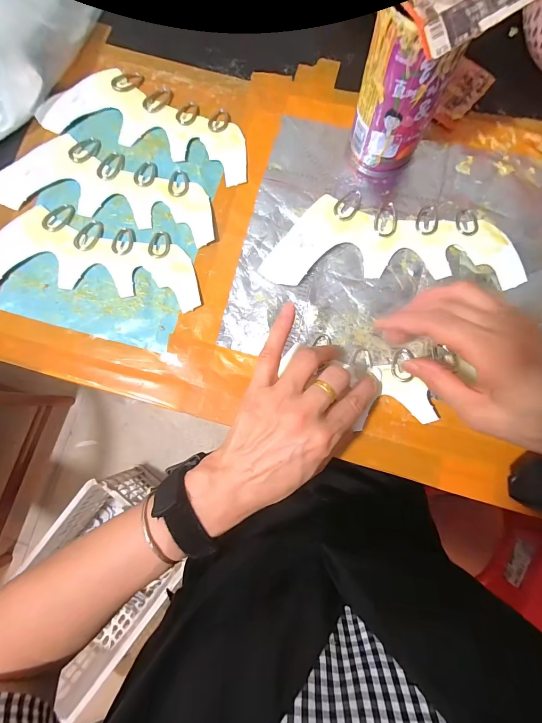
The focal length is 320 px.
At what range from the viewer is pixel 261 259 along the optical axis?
0.990 feet

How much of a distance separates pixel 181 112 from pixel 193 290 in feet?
0.619

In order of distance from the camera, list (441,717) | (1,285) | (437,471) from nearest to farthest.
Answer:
(441,717) → (437,471) → (1,285)

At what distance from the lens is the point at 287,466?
0.227 meters

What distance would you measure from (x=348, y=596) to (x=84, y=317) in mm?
318

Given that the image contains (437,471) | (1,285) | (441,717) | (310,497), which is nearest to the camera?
(441,717)

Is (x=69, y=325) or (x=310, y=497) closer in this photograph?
(x=69, y=325)

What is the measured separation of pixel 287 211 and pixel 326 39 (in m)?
0.198

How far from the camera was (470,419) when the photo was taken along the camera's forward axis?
0.711 ft

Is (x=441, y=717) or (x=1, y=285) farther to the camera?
(x=1, y=285)

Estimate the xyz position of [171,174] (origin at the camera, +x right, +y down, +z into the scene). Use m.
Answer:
(-0.098, -0.183, 0.318)

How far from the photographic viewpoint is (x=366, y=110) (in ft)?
0.874

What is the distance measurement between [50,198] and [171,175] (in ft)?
0.401

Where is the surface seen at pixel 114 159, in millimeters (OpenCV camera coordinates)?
(-157, -202, 323)

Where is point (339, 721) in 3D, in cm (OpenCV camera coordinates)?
(3.4, 17.9, 16.1)

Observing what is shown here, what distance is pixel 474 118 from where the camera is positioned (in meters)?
0.312

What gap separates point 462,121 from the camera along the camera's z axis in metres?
0.312

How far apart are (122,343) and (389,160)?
29.6cm

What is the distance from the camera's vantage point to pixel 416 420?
0.279m

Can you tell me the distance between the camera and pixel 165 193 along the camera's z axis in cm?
31.5

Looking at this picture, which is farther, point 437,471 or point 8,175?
point 8,175

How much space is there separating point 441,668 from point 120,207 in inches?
16.68

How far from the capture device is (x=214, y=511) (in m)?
0.233
